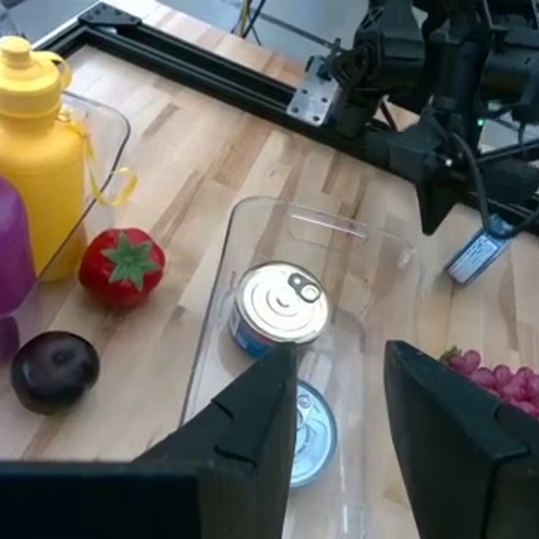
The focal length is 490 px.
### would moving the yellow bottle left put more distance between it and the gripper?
Yes.

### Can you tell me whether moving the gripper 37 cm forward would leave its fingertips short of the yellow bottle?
No.

